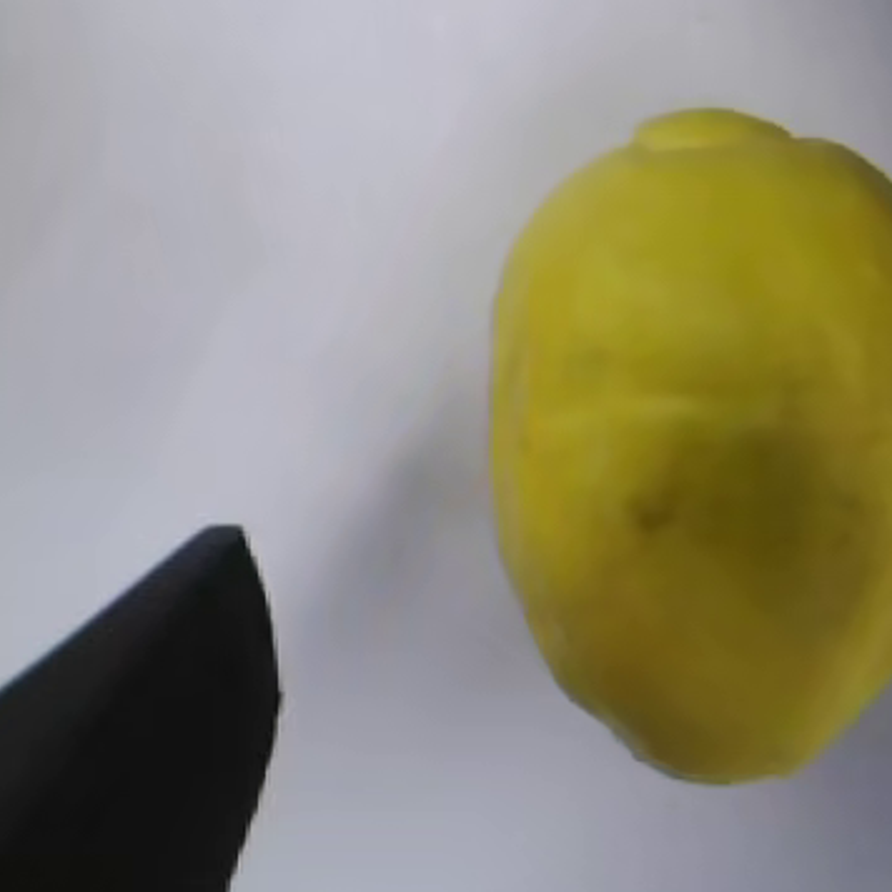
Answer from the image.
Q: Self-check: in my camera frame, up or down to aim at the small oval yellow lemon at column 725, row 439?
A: Up, in its own frame.
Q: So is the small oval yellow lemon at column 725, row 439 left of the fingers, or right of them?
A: Right.
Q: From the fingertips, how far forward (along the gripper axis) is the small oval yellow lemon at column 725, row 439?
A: The small oval yellow lemon at column 725, row 439 is 1.5 cm ahead.
